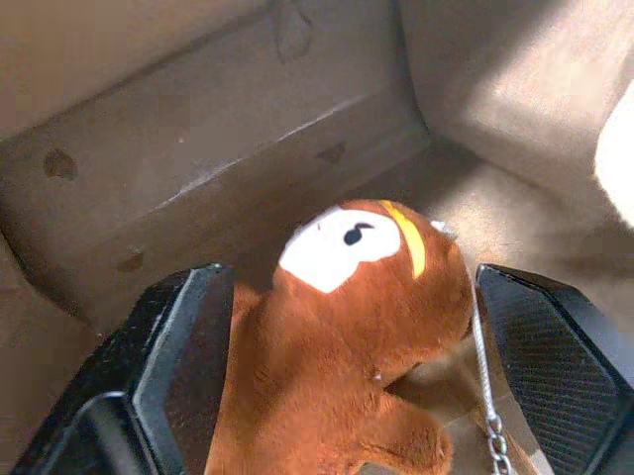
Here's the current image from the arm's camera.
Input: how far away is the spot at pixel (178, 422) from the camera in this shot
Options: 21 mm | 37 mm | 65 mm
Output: 65 mm
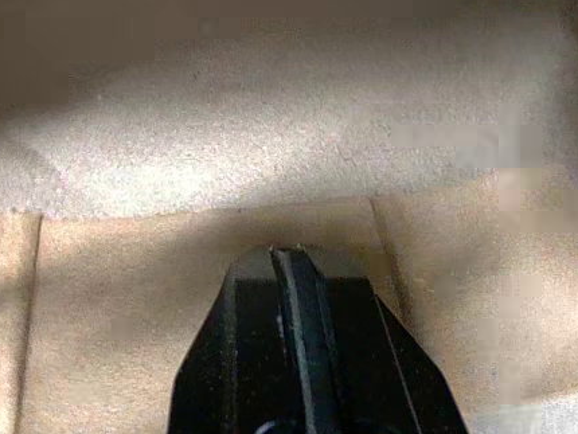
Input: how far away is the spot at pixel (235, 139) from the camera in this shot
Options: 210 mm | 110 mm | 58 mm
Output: 110 mm
